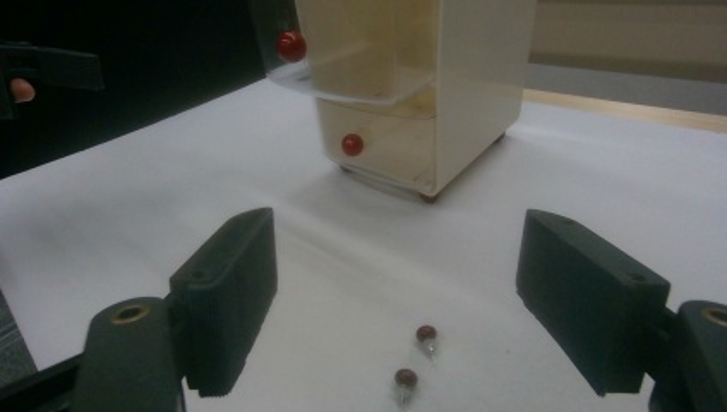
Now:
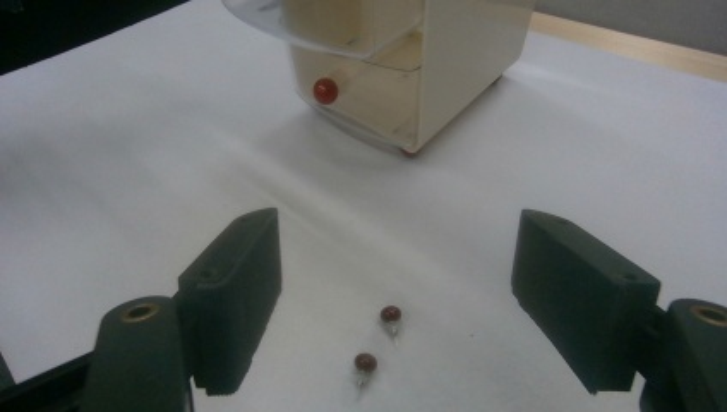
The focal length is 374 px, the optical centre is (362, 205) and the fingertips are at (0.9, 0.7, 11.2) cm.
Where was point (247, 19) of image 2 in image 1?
[285, 85]
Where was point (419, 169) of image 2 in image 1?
[438, 212]
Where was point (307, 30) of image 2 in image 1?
[337, 86]
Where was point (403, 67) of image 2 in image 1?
[420, 117]
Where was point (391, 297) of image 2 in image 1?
[424, 319]
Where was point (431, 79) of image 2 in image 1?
[445, 127]
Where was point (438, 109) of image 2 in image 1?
[452, 156]
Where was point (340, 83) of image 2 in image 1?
[365, 139]
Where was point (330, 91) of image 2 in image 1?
[356, 145]
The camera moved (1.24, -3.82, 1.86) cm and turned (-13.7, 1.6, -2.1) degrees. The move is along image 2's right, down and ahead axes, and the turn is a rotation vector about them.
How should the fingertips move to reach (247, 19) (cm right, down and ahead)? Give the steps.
Match in image 1: (285, 85)
Lens distortion: small
With the camera's turn undone = (285, 85) rotated by (13.7, -1.6, 2.1) degrees = (271, -29)
Disparity in y = -29 - 19 = -48 px
Pixels from centre = -29 - 205 = -234 px
Depth = (focal length * move down - pixels from centre * move ahead) / disparity = (374 * (-3.82) - (-234) * 1.86) / (-48) = (-1428.68 - (-435.24)) / (-48) = -993.44 / (-48) = 20.7 cm
Right of the camera = (x - centre x) * depth / focal length = (247 - 362) * 20.7 / 374 = -6.4 cm
Down from the camera = (y - centre y) * depth / focal length = (19 - 205) * 20.7 / 374 = -10.3 cm
From the fingertips = (right, down, depth) - fingertips = (-6.4, -10.3, 20.7) - (0.9, 0.7, 11.2) = (-7.3, -11.0, 9.5) cm
Between the fingers? no
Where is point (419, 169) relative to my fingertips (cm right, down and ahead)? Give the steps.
Match in image 1: (438, 212)
Lens distortion: small
With the camera's turn undone = (438, 212) rotated by (13.7, -1.6, 2.1) degrees = (430, 124)
Disparity in y = 124 - 169 = -45 px
Pixels from centre = 124 - 205 = -81 px
Depth = (focal length * move down - pixels from centre * move ahead) / disparity = (374 * (-3.82) - (-81) * 1.86) / (-45) = (-1428.68 - (-150.66)) / (-45) = -1278.02 / (-45) = 28.4 cm
Right of the camera = (x - centre x) * depth / focal length = (419 - 362) * 28.4 / 374 = 4.3 cm
Down from the camera = (y - centre y) * depth / focal length = (169 - 205) * 28.4 / 374 = -2.7 cm
From the fingertips = (right, down, depth) - fingertips = (4.3, -2.7, 28.4) - (0.9, 0.7, 11.2) = (3.4, -3.4, 17.2) cm
Between the fingers? no
